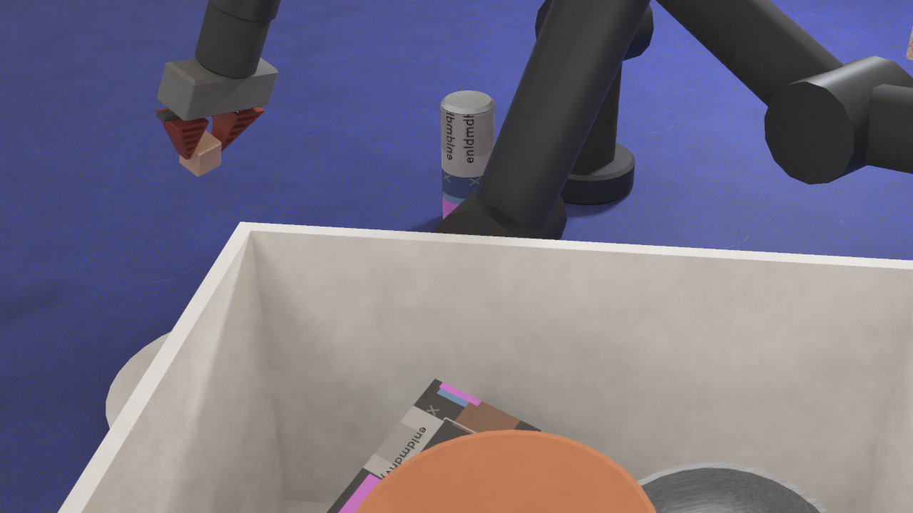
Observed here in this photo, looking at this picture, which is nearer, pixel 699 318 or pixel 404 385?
pixel 699 318

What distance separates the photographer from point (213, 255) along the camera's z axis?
101.1 cm

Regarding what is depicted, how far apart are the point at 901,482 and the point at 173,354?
40.5 cm

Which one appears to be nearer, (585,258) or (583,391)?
(585,258)

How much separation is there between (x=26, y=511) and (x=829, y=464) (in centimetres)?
53.9

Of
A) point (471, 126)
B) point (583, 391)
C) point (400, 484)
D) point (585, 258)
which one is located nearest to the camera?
point (400, 484)

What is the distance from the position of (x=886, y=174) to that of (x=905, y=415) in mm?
636

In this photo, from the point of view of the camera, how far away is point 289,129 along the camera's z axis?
1266 mm

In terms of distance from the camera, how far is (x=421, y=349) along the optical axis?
2.092 ft

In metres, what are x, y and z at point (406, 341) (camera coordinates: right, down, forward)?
(-0.031, 0.053, 0.636)

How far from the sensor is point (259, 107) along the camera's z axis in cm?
99.0

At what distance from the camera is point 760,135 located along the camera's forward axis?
4.069ft

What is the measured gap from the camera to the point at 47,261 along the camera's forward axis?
1003mm

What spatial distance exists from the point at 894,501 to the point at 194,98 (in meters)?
0.627

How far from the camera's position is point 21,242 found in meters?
1.035

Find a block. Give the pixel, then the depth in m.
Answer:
(204, 155), 0.957 m

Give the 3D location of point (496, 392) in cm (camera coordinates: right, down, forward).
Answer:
(2.5, 8.5, 64.8)

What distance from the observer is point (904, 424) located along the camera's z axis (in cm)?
58.4
